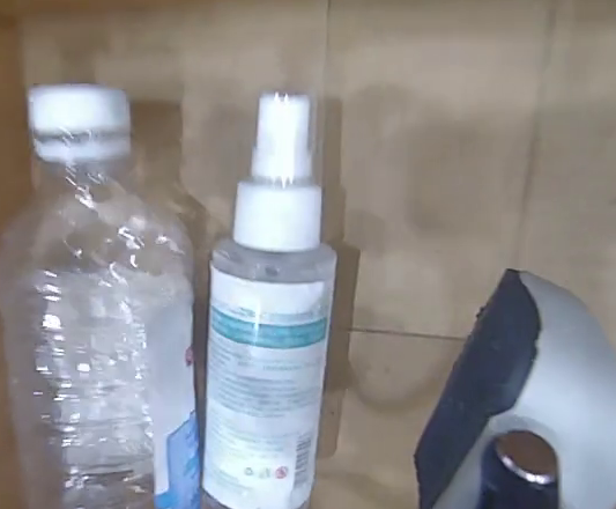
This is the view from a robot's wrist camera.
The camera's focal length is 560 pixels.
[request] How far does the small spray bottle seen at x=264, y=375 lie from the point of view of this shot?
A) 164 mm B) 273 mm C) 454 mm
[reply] A
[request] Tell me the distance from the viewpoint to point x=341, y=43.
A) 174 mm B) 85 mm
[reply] A
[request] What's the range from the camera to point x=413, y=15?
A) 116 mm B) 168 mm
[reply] B
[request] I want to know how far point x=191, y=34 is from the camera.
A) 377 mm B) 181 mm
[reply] B
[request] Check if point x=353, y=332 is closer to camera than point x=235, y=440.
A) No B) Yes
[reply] A
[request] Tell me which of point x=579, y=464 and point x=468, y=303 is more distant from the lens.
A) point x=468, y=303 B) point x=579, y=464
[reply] A
